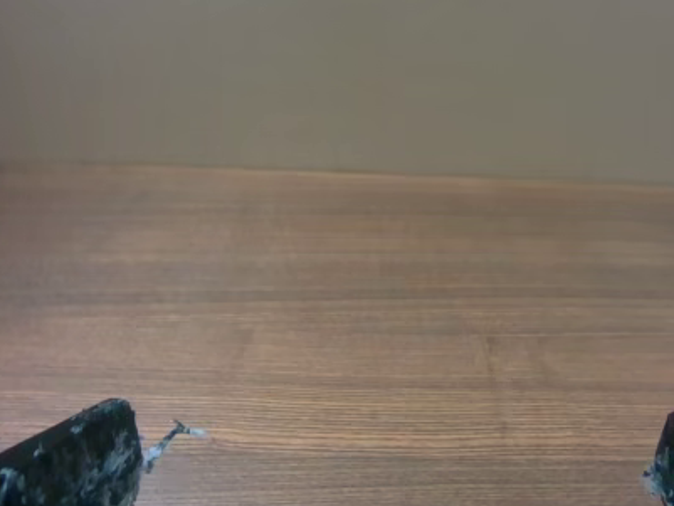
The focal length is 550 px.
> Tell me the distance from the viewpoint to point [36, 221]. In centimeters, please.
53.2 cm
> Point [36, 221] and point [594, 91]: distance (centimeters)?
56.6 cm
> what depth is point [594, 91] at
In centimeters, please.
55.1 cm
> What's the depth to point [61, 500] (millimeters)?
81 mm
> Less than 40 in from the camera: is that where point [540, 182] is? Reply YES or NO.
YES
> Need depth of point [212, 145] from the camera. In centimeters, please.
62.8 cm
